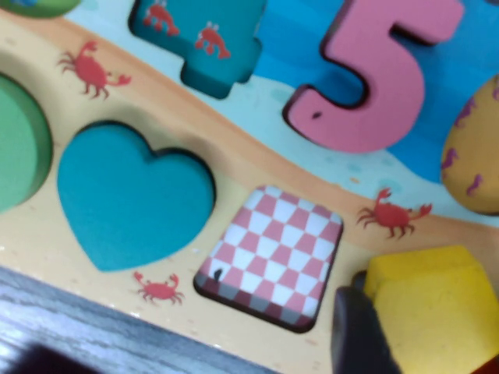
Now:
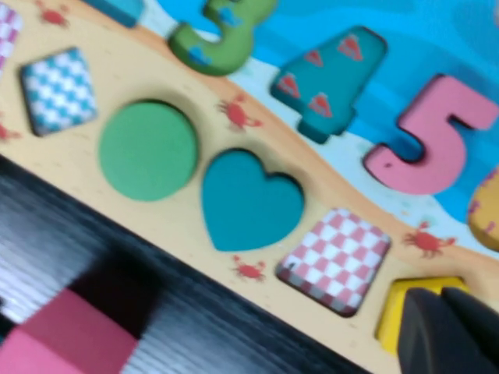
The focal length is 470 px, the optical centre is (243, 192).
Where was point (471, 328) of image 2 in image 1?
on the gripper
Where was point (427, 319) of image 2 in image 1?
on the gripper
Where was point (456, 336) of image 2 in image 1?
on the gripper
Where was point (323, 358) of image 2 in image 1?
out of view
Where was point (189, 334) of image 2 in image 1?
out of view
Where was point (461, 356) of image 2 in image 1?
on the gripper
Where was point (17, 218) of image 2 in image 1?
out of view
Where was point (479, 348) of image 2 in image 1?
on the gripper
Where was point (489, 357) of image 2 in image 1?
on the gripper
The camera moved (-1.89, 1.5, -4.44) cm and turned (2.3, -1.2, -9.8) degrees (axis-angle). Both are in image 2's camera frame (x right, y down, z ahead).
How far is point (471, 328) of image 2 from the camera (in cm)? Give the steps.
Match in image 1: it moves with the camera, so can't triangulate
Estimated depth ≈ 9.2 cm
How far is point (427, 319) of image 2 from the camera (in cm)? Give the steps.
Match in image 1: it moves with the camera, so can't triangulate
Estimated depth ≈ 9.4 cm
